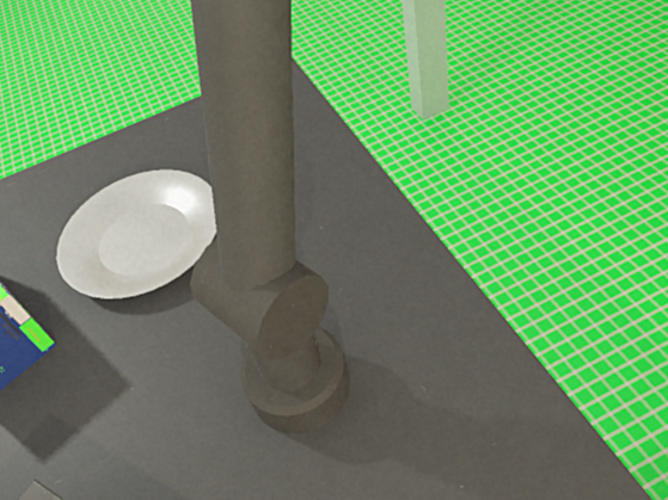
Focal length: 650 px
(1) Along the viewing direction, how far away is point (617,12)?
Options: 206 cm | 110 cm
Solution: 206 cm
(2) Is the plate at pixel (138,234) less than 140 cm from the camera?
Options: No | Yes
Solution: Yes
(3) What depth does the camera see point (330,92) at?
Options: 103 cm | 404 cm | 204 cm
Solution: 204 cm
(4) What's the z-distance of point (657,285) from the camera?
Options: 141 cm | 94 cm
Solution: 141 cm
